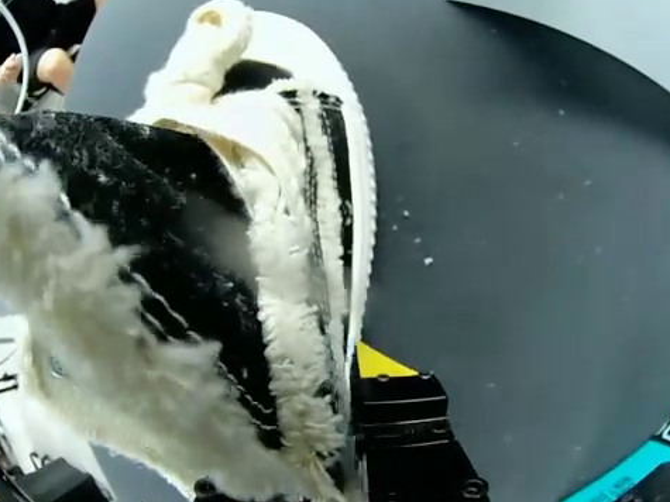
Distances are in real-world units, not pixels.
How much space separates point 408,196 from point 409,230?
1.6cm

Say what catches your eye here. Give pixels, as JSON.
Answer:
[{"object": "shoe", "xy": [216, 257]}]

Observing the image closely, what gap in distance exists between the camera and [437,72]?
0.140 m

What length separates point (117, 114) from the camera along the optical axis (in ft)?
0.512

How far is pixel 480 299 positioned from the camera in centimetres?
13.4

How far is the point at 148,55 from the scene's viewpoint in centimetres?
15.7

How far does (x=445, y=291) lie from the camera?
135 millimetres

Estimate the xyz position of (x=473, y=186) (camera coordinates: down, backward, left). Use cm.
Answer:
(-3.2, -13.6, -6.9)

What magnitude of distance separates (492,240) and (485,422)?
0.330 feet

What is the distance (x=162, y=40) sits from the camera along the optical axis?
15.7 centimetres

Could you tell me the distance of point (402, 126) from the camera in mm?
140

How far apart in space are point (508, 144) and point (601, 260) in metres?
0.094

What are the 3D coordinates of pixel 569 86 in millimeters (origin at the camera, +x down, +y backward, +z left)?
(-110, -132, -158)

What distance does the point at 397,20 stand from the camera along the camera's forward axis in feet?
0.468

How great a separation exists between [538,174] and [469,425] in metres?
0.143
